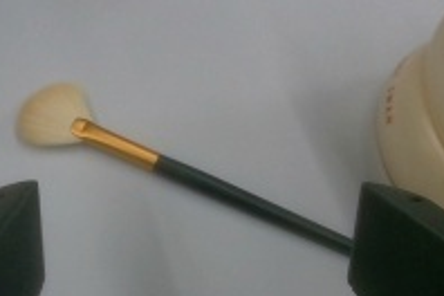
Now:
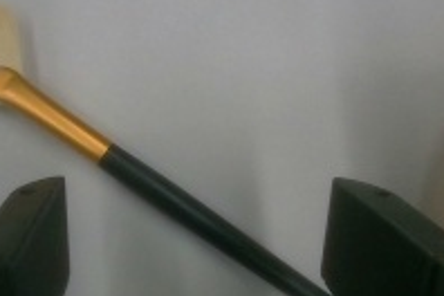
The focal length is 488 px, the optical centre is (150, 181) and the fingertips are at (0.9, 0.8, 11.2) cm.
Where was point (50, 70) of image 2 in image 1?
[110, 116]
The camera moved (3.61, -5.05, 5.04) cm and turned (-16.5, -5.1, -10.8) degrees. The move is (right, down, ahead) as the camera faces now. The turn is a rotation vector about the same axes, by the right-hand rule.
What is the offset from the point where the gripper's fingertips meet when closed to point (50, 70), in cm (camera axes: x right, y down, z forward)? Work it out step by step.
Match in image 1: (110, 116)
Lens distortion: small
Without the rotation = (110, 116) rotated by (16.5, 5.1, 10.8) degrees = (180, -39)
Parallax in x = 180 - 50 = 130 px
Pixels from centre = 180 - 150 = 30 px
Depth = (focal length * move right - pixels from centre * move ahead) / parallax = (488 * 3.61 - 30 * 5.04) / 130 = (1761.68 - 151.2) / 130 = 1610.48 / 130 = 12.4 cm
Right of the camera = (x - centre x) * depth / focal length = (50 - 150) * 12.4 / 488 = -2.5 cm
Down from the camera = (y - centre y) * depth / focal length = (70 - 181) * 12.4 / 488 = -2.8 cm
Offset = (right, down, depth) - fingertips = (-2.5, -2.8, 12.4) - (0.9, 0.8, 11.2) = (-3.4, -3.6, 1.2) cm
If I closed now, would that point be between the fingertips? no
